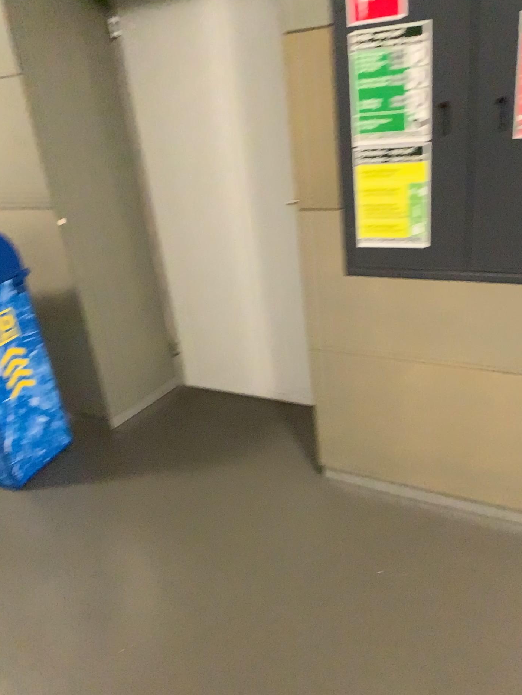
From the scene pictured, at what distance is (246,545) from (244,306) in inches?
46.5

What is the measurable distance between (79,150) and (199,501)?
1506 mm

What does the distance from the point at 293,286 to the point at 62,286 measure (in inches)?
40.7

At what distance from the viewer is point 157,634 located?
1777mm

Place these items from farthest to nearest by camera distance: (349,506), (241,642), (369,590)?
(349,506) > (369,590) > (241,642)

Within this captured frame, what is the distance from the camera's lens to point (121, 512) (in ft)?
7.57

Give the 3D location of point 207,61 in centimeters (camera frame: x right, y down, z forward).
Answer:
(-22, -117, 240)

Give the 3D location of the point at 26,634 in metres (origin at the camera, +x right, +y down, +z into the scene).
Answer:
(-0.72, 0.88, 1.83)

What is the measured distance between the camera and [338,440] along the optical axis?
226 centimetres

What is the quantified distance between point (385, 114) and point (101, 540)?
1733 mm

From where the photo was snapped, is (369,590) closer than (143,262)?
Yes

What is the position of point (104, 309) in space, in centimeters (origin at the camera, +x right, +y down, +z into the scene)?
(-71, -17, 269)

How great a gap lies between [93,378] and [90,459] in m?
0.39

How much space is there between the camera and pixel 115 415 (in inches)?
114

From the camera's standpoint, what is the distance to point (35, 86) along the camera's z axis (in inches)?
88.4

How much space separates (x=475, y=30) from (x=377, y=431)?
4.27ft

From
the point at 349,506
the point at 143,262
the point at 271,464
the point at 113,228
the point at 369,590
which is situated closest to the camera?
the point at 369,590

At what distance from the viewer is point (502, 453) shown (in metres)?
1.93

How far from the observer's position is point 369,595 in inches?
71.3

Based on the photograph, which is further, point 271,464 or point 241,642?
point 271,464

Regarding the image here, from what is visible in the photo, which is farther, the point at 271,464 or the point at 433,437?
the point at 271,464

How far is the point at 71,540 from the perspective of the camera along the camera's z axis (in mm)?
2196

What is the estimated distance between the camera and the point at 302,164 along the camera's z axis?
205 centimetres
